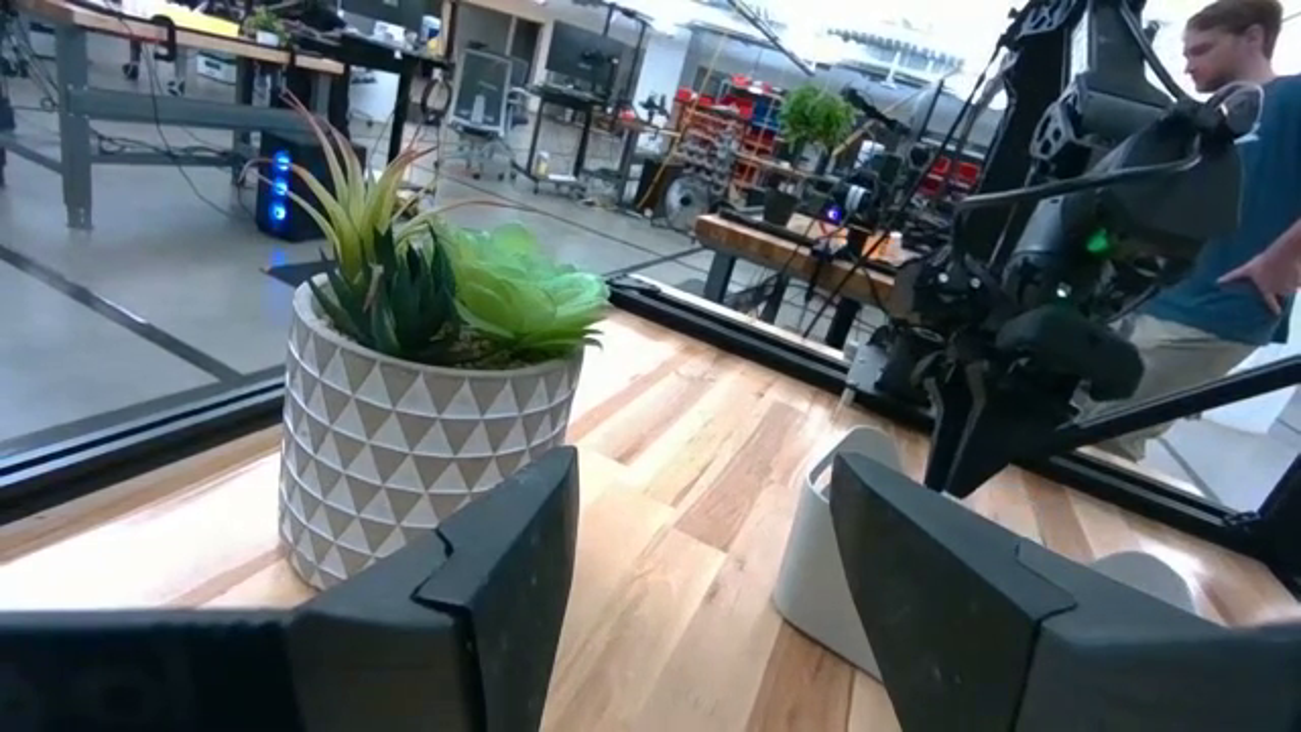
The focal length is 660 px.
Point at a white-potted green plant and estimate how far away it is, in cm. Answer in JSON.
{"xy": [444, 322], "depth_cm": 26.6}
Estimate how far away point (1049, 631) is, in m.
0.06
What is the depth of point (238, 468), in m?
0.36
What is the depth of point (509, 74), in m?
4.32
